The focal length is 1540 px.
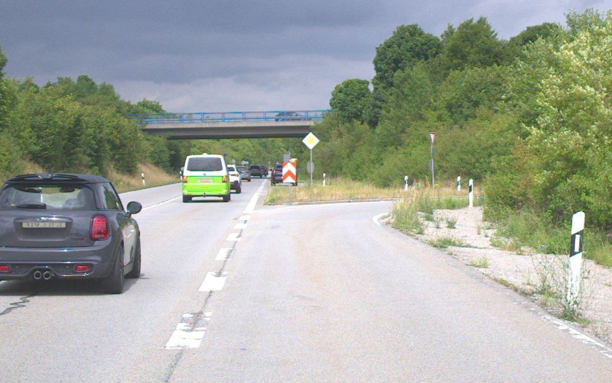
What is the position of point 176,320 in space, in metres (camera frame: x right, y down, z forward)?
(-1.22, 1.21, 14.53)

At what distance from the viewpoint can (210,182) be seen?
61.7 meters

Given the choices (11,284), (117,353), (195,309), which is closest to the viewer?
(117,353)

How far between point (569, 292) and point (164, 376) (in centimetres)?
913

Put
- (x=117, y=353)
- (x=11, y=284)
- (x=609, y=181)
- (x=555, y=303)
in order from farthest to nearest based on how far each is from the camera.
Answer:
(x=609, y=181)
(x=11, y=284)
(x=555, y=303)
(x=117, y=353)

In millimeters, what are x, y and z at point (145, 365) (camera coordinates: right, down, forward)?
(-1180, 1268, 11336)

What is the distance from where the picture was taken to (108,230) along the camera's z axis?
16.9 metres

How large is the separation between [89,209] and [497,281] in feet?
17.3

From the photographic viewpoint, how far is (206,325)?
14168 millimetres

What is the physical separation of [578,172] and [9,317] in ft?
69.5

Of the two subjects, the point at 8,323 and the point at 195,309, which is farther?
the point at 195,309

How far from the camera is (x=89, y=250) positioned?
16.8 metres

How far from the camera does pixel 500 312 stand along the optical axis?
1520cm

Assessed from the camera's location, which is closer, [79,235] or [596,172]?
[79,235]

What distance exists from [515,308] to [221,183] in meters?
46.4

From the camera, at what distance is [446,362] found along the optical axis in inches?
456

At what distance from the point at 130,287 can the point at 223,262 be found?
4.49m

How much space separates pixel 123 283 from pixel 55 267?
75 centimetres

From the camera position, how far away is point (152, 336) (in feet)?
43.0

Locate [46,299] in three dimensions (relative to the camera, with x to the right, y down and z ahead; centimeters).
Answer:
(-282, 117, 1674)

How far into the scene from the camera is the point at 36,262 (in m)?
16.8

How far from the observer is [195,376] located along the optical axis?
10728mm
